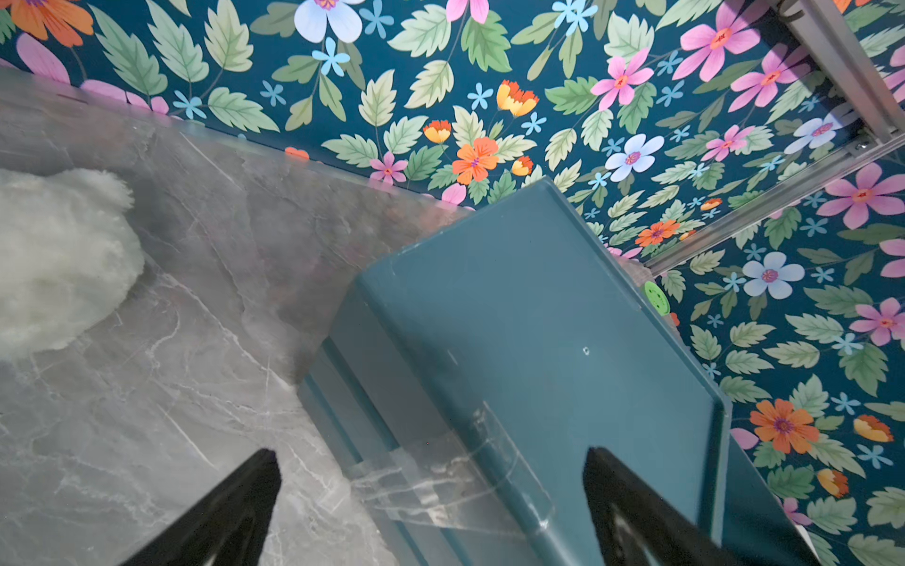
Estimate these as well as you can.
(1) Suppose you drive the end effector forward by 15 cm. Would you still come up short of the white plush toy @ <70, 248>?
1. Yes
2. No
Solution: 2. No
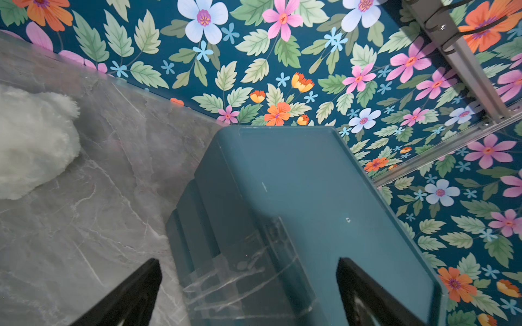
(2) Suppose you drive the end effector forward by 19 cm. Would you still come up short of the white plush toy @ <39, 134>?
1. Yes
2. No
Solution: 2. No
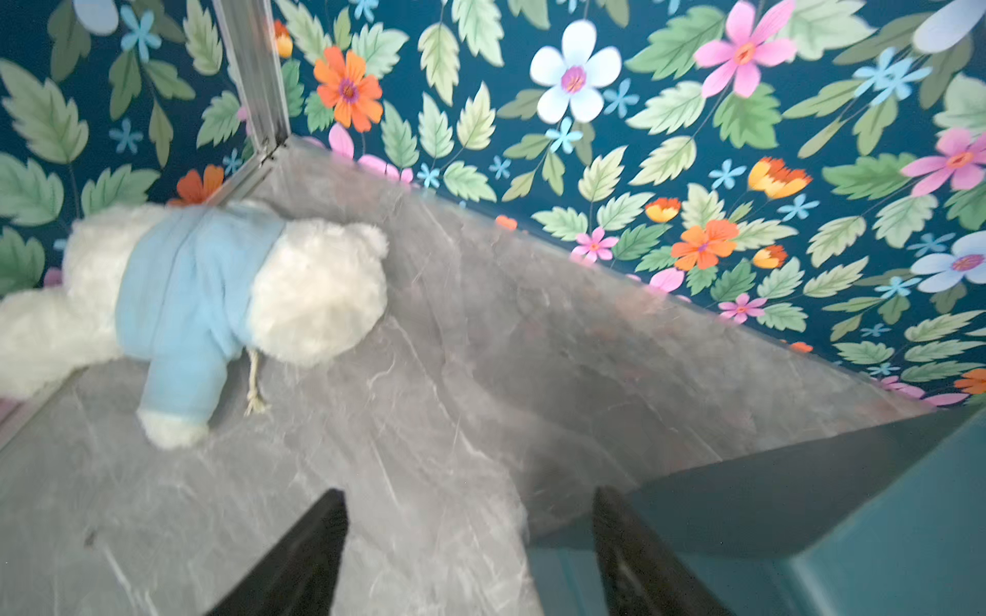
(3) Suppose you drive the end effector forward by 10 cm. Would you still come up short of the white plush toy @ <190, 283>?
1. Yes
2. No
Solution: 1. Yes
